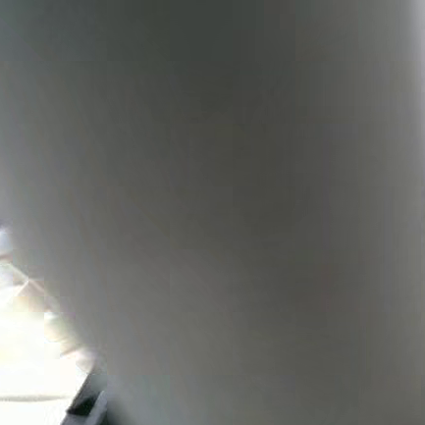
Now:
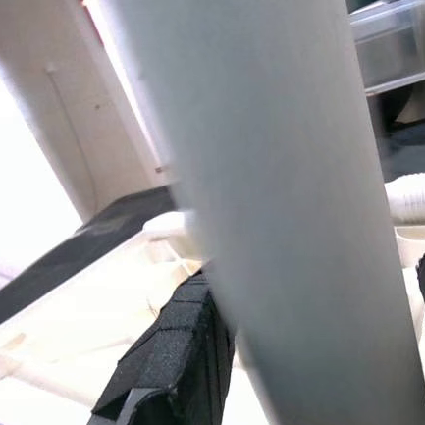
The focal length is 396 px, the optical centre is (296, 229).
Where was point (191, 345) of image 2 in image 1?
on the gripper
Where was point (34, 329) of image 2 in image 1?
out of view
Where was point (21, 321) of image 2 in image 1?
out of view
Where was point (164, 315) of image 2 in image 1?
on the gripper
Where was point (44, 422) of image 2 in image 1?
out of view
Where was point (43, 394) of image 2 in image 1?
out of view
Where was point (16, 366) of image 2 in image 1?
out of view
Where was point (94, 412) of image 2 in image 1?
on the gripper
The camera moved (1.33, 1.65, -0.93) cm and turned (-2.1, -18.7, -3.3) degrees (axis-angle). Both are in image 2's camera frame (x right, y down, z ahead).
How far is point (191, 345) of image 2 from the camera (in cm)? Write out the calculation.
Same point in image 1: it moves with the camera, so can't triangulate
Depth: about 6.7 cm
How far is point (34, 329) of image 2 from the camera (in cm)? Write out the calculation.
Same point in image 1: out of view, so can't triangulate
Depth: about 42.9 cm
